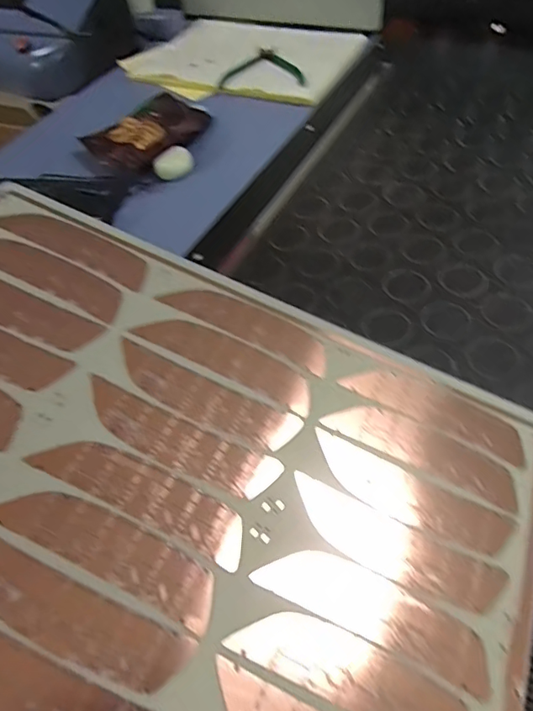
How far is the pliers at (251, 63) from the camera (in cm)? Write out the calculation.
Opposite edges: (217, 82), (305, 79)
True size parallel to the image plane ~ 13.3 cm
Size in pixels = sqrt((305 - 217)**2 + (82 - 79)**2) = 88 px
Focal length ~ 510 px
Depth = focal length * true size / size in pixels = 510 * 13.3 / 88 = 77.1 cm
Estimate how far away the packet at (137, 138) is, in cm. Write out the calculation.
Opposite edges: (100, 163), (200, 107)
True size parallel to the image plane ~ 15.6 cm
Size in pixels = sqrt((200 - 100)**2 + (163 - 107)**2) = 115 px
Depth = focal length * true size / size in pixels = 510 * 15.6 / 115 = 69.2 cm
